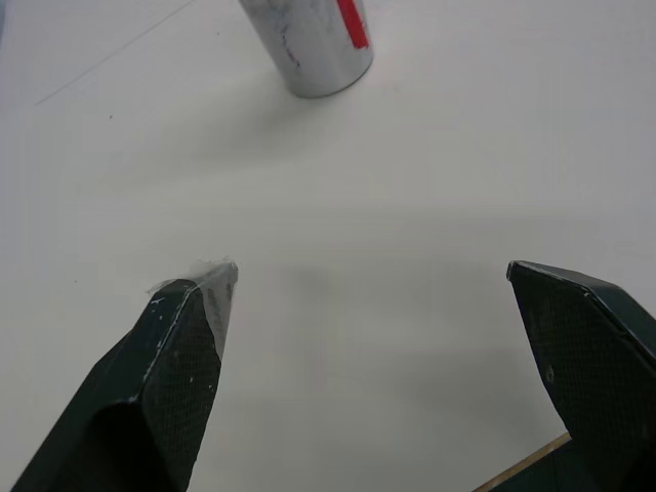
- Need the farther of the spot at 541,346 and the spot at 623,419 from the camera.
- the spot at 541,346
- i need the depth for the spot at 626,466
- ~0.063 m
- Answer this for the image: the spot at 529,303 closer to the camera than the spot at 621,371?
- no
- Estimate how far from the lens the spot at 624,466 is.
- ~0.063 m
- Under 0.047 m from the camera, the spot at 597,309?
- no
